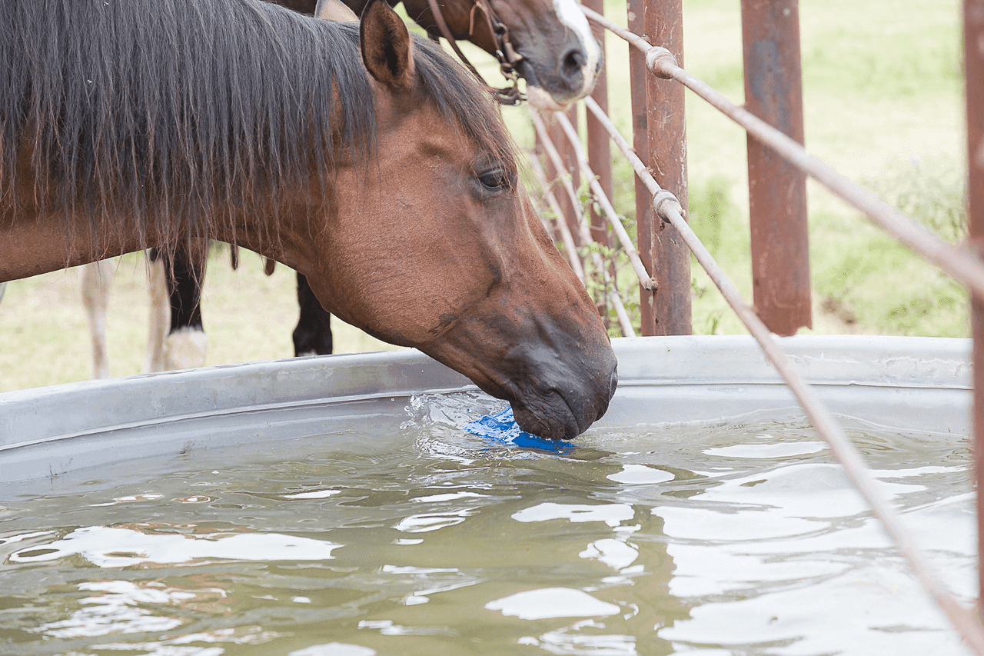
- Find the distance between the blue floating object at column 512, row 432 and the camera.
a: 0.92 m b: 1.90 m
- b: 1.90 m
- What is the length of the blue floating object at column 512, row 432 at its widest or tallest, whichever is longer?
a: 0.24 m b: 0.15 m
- b: 0.15 m
